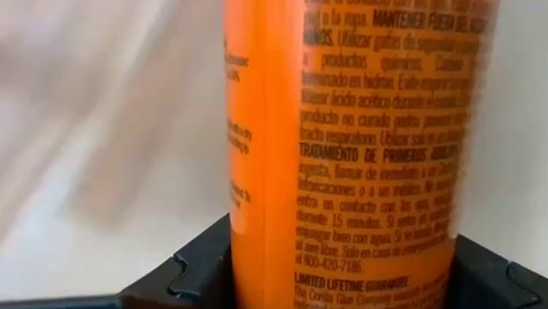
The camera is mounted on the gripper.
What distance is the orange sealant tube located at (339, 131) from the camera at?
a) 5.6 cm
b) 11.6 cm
a
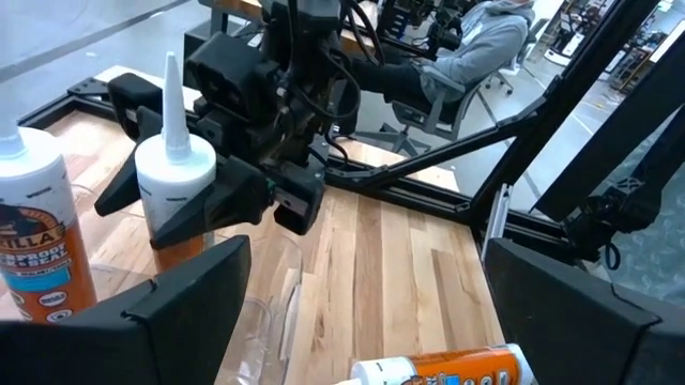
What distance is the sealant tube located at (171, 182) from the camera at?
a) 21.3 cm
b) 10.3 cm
a
